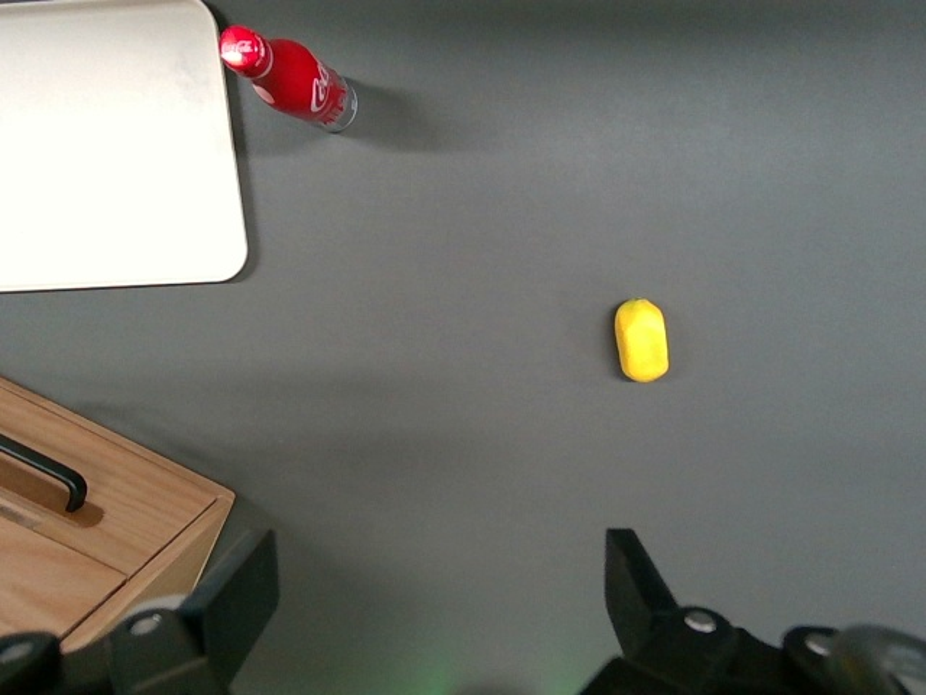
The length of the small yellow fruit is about 8.0 centimetres.
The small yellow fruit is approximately 4.5 centimetres in width.
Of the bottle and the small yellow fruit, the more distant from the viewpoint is the small yellow fruit.
